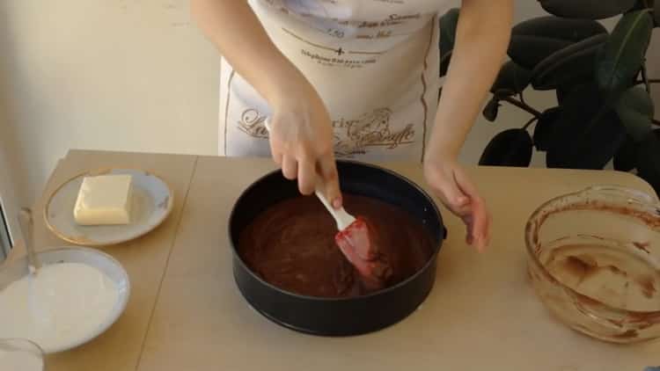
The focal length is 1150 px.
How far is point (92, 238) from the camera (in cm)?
143.1
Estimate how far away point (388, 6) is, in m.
1.50
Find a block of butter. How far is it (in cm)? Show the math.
Location: (105, 200)
Endpoints: (74, 215), (132, 186)
Size in pixels = sqrt((132 - 74)**2 + (215 - 186)**2) = 65 px
True size ~ 8.2 cm
Distance from the camera = focal length * true size / size in pixels = 1150 * 8.2 / 65 = 145.1 cm
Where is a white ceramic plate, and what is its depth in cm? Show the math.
Location: (106, 235)
Endpoints: (46, 221), (173, 200)
Size in pixels = sqrt((173 - 46)**2 + (221 - 200)**2) = 129 px
True size ~ 16.6 cm
Distance from the camera = focal length * true size / size in pixels = 1150 * 16.6 / 129 = 148.0 cm
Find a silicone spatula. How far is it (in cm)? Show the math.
Location: (355, 242)
Endpoints: (267, 120), (384, 284)
Size in pixels = sqrt((384 - 267)**2 + (284 - 120)**2) = 201 px
True size ~ 23.9 cm
Distance from the camera = focal length * true size / size in pixels = 1150 * 23.9 / 201 = 136.7 cm
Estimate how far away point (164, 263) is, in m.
1.41
